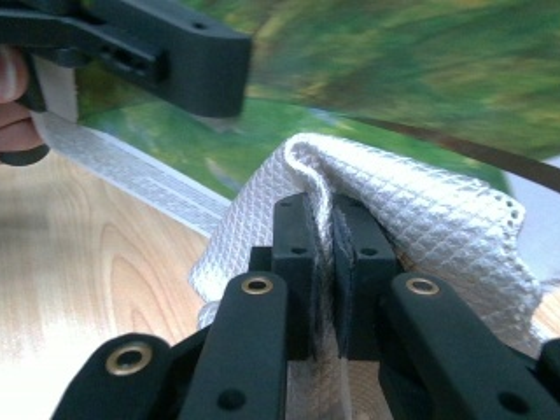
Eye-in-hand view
Query: Tell me the distance between the camera and the cloth seen at column 424, row 230.
Result: It's about 88 mm away.
Query: How far apart are the cloth seen at column 424, row 230 and the spot at pixel column 399, row 230 in real space, point to point?
Result: Roughly 6 mm in a straight line.
Query: What's the distance from my viewpoint to the spot at pixel column 399, row 230?
Result: Looks like 92 mm.
Query: Of the spot at pixel column 384, row 328 and the spot at pixel column 42, row 133, is the latter farther from the camera?
Result: Yes
Query: Depth estimate for the spot at pixel column 228, row 226, please.
Result: Roughly 134 mm.
Query: Tell me how far into the scene the spot at pixel column 200, row 237 sits, measured from the camera.
Result: The depth is 240 mm.
Query: how far away is the spot at pixel column 331, row 279 from the camera in this shot
Result: About 89 mm.
